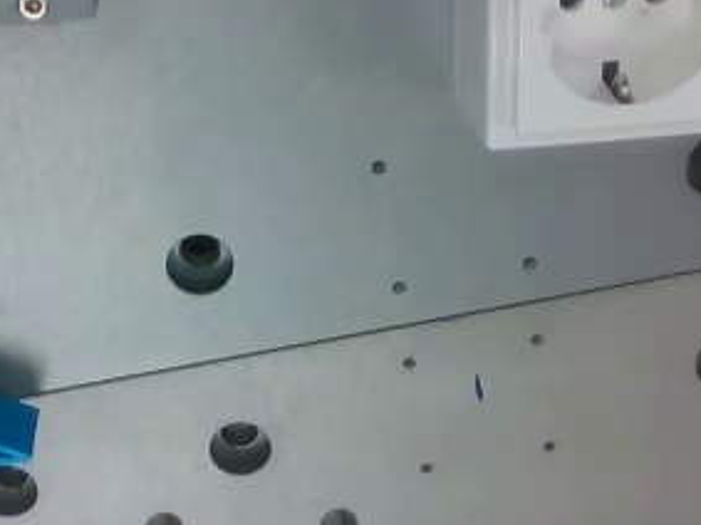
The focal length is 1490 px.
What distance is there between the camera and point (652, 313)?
0.430 m

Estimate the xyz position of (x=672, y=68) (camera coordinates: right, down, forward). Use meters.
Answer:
(0.072, -0.044, 0.351)

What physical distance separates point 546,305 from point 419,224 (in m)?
0.045

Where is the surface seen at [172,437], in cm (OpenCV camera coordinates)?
(-5.2, 5.1, 43.5)

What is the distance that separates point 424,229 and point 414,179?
15 mm

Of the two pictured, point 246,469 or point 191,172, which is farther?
point 246,469

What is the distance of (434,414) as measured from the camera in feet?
1.441

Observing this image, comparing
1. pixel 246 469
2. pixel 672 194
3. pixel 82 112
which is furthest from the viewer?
pixel 246 469

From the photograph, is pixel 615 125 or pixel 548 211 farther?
pixel 548 211

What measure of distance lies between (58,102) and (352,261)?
0.091 metres

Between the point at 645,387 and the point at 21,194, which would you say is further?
the point at 645,387

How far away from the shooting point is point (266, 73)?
0.389 meters

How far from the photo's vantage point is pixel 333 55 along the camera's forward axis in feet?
1.276

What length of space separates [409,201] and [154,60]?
0.079m

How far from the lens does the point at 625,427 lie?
44.7cm

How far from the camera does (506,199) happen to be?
41.1 centimetres

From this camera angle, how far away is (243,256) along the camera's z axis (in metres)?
0.411

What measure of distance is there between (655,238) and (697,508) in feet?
0.306

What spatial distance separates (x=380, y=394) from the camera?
435mm

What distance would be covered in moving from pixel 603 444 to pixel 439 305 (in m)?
0.069

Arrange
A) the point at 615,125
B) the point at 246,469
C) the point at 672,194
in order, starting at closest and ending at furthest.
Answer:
the point at 615,125 < the point at 672,194 < the point at 246,469

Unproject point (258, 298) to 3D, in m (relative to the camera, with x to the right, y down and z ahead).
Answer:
(-0.026, 0.010, 0.418)

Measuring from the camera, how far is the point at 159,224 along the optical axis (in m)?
0.405
